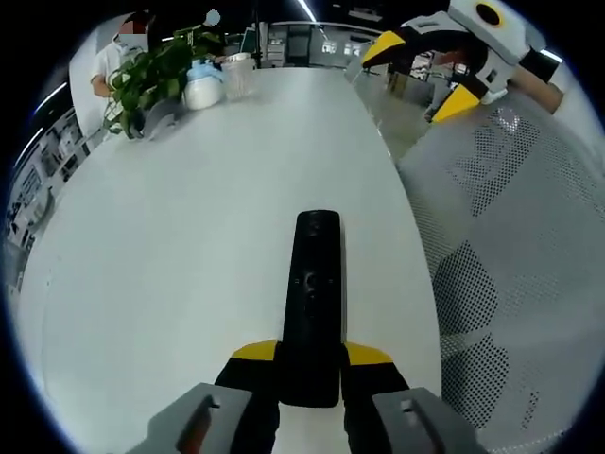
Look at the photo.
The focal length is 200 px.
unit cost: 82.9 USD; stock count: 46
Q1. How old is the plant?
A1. Can't tell from the photo.

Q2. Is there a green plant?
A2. Yes, there is.

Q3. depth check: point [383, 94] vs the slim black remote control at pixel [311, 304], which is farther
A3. Point [383, 94]

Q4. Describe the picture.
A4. A gripper with yellow-tipped fingers is at a long black object on a white table, with a leafy plant and containers at the far end and another gripper at the upper right.

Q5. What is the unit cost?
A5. 82.9 USD

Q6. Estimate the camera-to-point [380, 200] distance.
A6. Approx. 208 mm

